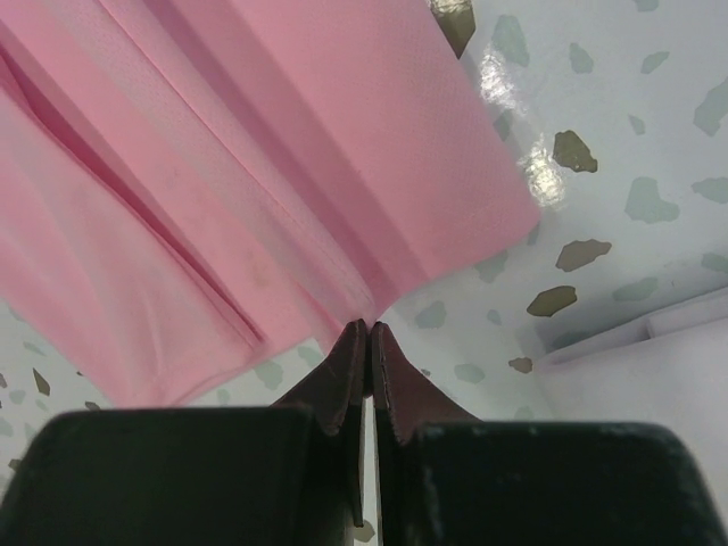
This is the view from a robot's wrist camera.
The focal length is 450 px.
In camera coordinates, point [628, 33] has a depth of 14.2 cm.
Of point [582, 69] and point [288, 226], the one farther from the camera is point [288, 226].
Point [598, 247] appears at a camera distance of 17.4 cm.
The photo places point [273, 184] at a depth of 17.4 cm.
Point [273, 184] and point [628, 33] sit about 13.2 cm from each other.
Point [613, 71] sits 14.7 cm from the camera.
